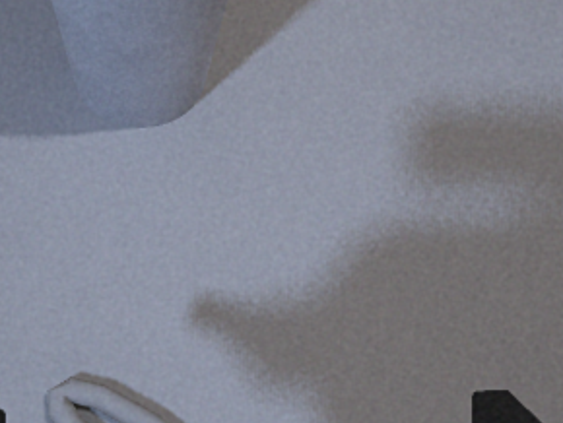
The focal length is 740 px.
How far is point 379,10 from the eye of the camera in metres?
0.297

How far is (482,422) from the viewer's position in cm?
11.8

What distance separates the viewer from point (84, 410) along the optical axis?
8.08 inches

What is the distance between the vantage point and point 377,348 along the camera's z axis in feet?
0.750

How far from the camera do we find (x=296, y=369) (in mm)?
221

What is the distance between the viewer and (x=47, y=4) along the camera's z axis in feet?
0.890
